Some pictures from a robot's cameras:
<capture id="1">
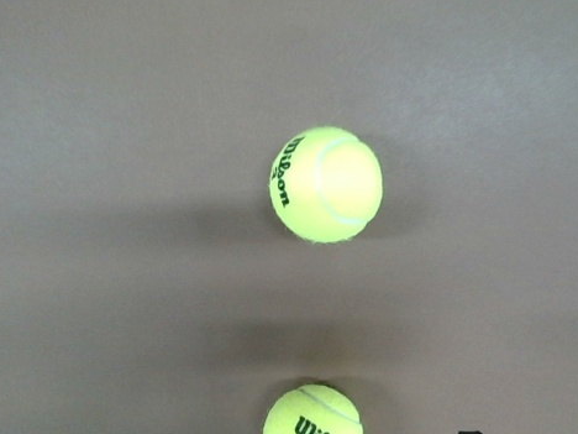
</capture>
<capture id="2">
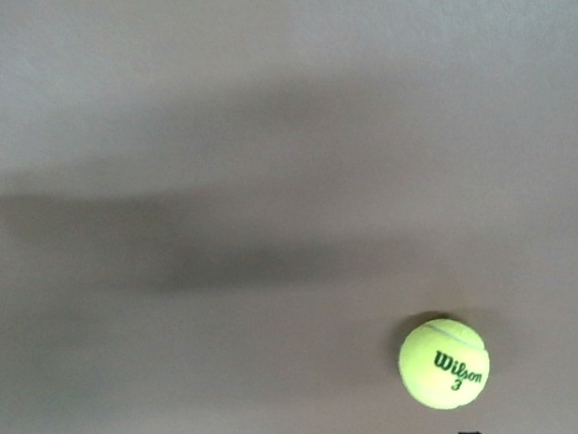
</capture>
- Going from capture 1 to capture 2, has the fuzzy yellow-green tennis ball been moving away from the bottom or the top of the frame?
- the top
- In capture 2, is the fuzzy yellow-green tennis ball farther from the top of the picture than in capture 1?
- yes
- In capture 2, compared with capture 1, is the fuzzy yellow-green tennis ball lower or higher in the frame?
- lower
